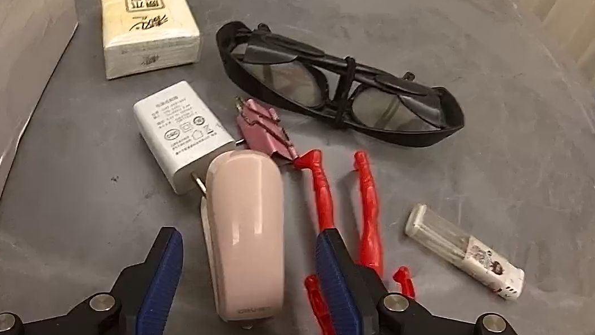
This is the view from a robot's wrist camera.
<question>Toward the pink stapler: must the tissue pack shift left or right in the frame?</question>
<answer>right</answer>
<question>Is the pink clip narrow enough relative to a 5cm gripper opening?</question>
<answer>yes</answer>
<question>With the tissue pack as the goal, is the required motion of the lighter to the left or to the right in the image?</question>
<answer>left</answer>
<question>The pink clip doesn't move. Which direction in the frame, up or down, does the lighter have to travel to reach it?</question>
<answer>up</answer>
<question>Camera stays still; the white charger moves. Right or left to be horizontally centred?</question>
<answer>right</answer>
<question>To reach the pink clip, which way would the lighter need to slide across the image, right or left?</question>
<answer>left</answer>
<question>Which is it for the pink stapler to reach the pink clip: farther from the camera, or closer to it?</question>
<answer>farther</answer>
